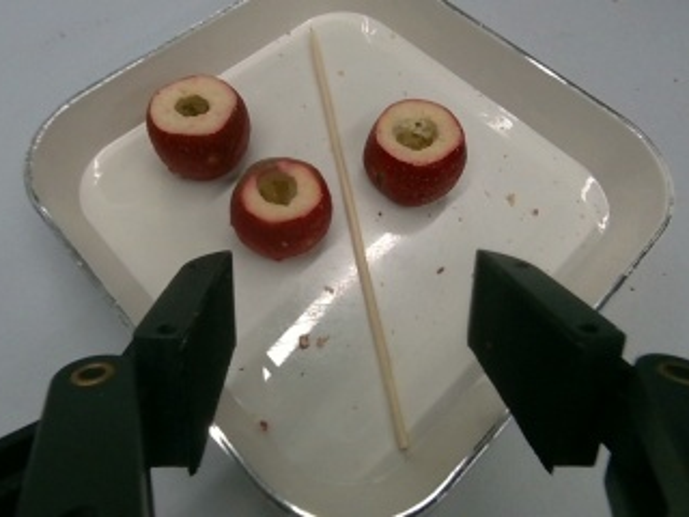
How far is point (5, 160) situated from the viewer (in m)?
0.15

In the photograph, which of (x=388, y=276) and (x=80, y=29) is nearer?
(x=388, y=276)

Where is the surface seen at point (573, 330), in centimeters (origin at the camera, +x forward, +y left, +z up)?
(6.7, -3.2, -1.0)

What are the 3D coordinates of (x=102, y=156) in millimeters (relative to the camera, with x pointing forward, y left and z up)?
(148, 80, 34)

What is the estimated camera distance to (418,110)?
0.14m

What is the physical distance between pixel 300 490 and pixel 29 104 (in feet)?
0.52

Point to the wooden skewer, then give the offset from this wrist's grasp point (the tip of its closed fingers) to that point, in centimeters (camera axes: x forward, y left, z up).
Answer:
(360, 253), offset (2.6, -0.5, 0.9)

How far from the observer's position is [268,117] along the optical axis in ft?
0.53

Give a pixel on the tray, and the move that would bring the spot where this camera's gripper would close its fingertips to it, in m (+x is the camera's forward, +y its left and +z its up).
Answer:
(591,138), offset (0.045, -0.080, 0.047)

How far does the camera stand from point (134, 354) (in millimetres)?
62

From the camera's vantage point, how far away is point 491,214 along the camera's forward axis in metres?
0.15

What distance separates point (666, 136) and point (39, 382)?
220 millimetres

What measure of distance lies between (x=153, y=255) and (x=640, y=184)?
149 mm

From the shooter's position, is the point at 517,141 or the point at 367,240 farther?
the point at 517,141

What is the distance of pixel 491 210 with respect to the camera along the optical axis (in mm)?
152

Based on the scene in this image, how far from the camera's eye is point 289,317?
13.1cm

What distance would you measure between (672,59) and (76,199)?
22.8cm

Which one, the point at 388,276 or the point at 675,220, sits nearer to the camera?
the point at 388,276

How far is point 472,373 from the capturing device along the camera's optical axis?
5.11 inches
